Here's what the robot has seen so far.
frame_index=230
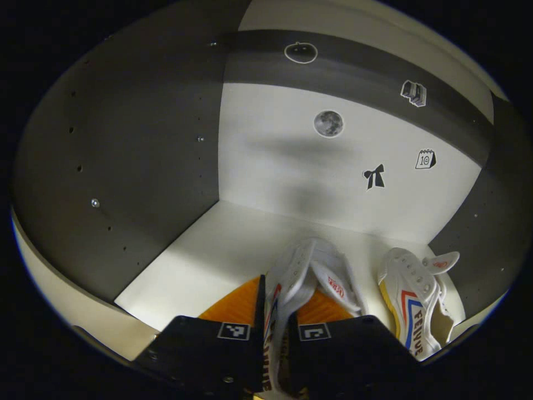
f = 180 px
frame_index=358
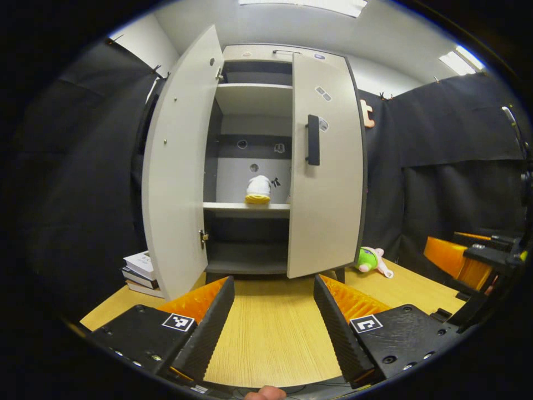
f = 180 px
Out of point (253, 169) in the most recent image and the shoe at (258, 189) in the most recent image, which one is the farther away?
point (253, 169) in the most recent image
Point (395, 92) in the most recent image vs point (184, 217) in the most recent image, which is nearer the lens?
point (184, 217) in the most recent image
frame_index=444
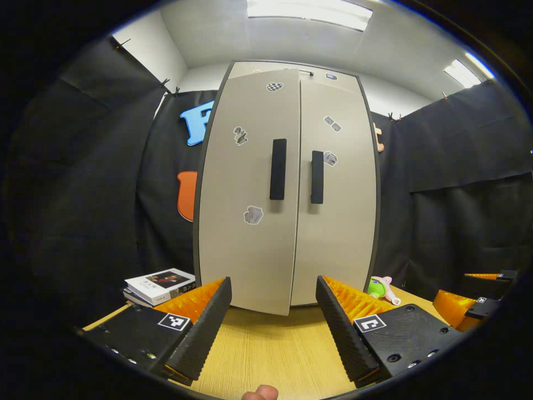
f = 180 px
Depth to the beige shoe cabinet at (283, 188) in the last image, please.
355 mm
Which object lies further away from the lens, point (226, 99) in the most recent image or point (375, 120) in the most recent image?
point (375, 120) in the most recent image
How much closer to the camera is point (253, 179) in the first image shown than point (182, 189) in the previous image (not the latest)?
97 mm
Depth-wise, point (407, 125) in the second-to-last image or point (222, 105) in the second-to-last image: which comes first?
point (222, 105) in the second-to-last image
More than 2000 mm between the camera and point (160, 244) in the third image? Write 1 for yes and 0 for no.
0
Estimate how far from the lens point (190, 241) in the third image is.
862 mm
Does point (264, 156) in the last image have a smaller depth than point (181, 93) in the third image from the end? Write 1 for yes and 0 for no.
0
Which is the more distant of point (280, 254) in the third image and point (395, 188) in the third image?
point (395, 188) in the third image
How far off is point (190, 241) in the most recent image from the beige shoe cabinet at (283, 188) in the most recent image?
725 mm
